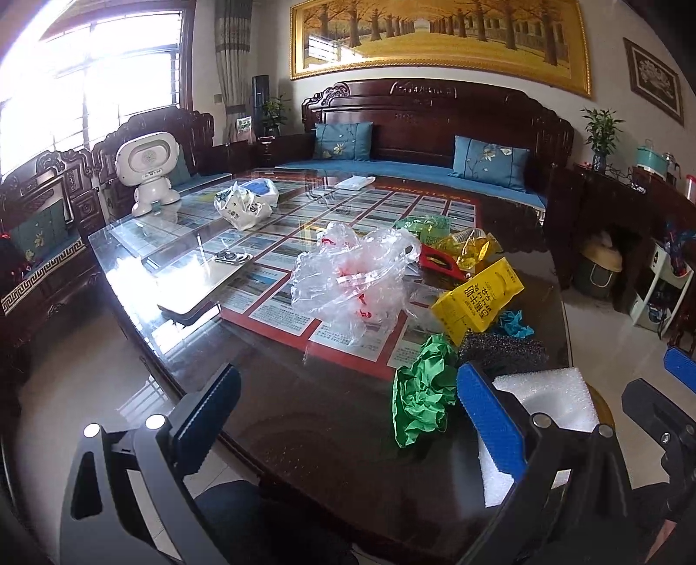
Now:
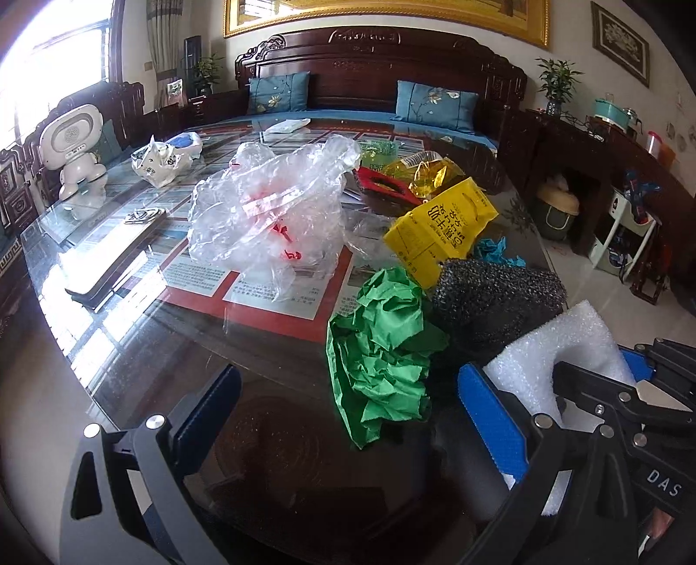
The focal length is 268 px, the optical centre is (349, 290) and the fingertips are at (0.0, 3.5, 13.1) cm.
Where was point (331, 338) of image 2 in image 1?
[396, 379]
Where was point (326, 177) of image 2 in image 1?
[396, 267]
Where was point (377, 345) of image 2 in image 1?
[424, 385]
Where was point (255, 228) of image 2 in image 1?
[344, 295]
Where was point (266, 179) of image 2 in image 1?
[352, 259]
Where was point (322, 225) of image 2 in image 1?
[389, 296]
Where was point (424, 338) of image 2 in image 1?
[450, 378]
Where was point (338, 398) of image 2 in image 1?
[394, 415]
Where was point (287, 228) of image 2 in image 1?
[364, 296]
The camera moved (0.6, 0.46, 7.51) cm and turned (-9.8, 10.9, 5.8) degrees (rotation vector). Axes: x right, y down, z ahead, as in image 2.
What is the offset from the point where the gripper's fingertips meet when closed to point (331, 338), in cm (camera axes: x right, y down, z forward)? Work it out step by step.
Match in image 1: (396, 379)
Lens distortion: too large to triangulate
Depth ≈ 12.6 cm
Right of the camera = (x - centre x) · depth / focal length = (331 - 349) · 12.6 / 268 = -0.8 cm
Down from the camera = (y - centre y) · depth / focal length = (338 - 290) · 12.6 / 268 = 2.3 cm
From the fingertips = (right, down, depth) - fingertips = (-0.8, 2.3, 12.6) - (0.0, 3.5, 13.1) = (-0.8, -1.2, -0.5) cm
If I closed now, would that point be between the fingertips? maybe
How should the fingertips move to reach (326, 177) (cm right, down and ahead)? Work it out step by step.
Match in image 1: (396, 267)
Lens distortion: too large to triangulate
Depth ≈ 14.1 cm
Right of the camera ≈ -1.3 cm
Down from the camera ≈ -6.3 cm
From the fingertips = (right, down, depth) - fingertips = (-1.3, -6.3, 14.1) - (0.0, 3.5, 13.1) = (-1.3, -9.8, 1.0) cm
If I closed now, would that point be between the fingertips? no
